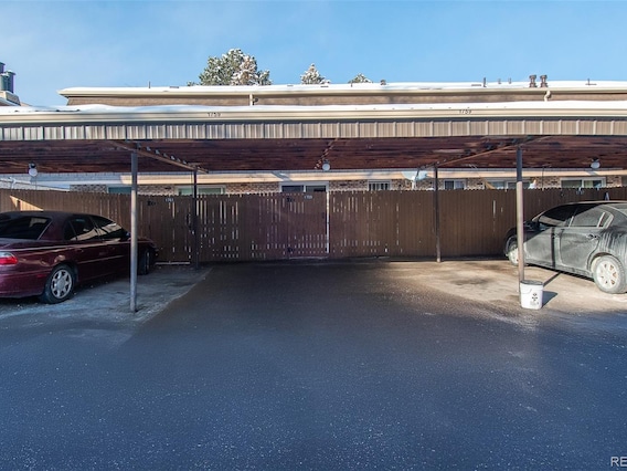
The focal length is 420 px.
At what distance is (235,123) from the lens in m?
5.90

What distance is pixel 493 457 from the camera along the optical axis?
2639 millimetres

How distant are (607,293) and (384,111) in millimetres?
5163

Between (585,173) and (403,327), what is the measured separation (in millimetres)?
14334

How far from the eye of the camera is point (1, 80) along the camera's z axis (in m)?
19.0

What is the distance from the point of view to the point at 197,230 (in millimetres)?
11683

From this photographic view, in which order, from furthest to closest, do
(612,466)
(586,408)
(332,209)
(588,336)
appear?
(332,209) → (588,336) → (586,408) → (612,466)

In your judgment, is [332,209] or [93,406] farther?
[332,209]

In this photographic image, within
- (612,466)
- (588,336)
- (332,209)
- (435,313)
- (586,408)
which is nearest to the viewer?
(612,466)

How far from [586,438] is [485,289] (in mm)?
5182

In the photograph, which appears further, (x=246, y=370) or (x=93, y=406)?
(x=246, y=370)

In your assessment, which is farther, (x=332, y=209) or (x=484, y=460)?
(x=332, y=209)

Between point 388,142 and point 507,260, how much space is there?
639cm

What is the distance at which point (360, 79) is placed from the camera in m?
43.8

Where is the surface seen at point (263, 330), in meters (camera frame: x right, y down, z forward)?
(-0.65, 1.23, 5.50)

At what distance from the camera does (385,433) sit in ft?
9.67

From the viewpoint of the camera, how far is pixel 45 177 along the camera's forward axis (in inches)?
662

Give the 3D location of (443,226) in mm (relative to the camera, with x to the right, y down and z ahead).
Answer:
(3947, -287, 12611)

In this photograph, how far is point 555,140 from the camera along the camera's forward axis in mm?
7228

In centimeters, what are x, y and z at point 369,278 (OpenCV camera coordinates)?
(123, 94, 921)

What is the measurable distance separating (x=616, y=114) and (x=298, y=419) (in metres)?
5.97

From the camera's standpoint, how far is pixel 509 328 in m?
5.31

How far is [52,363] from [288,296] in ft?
12.4
